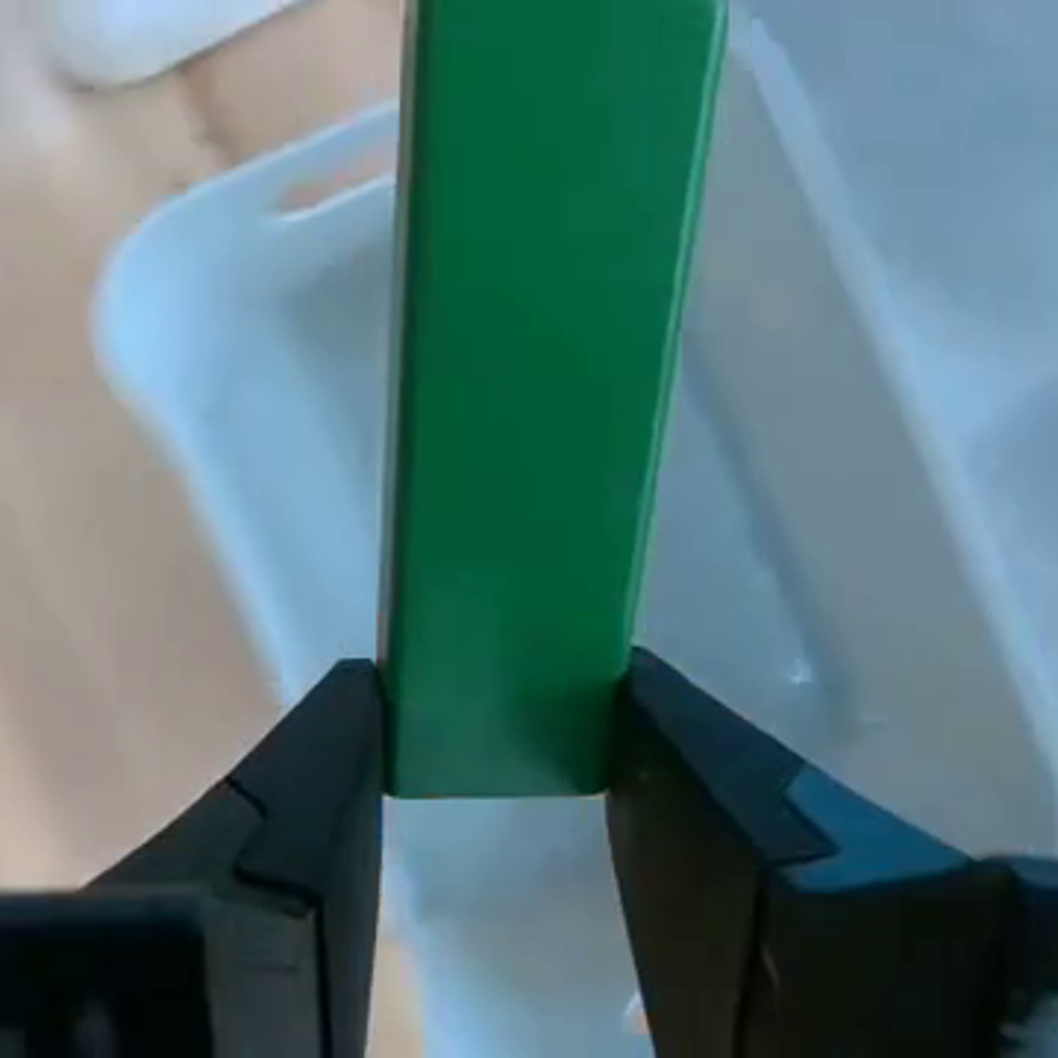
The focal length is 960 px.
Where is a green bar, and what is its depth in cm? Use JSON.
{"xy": [562, 89], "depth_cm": 7.6}
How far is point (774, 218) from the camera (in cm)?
21.1
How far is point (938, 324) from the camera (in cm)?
27.7
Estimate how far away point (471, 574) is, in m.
0.089
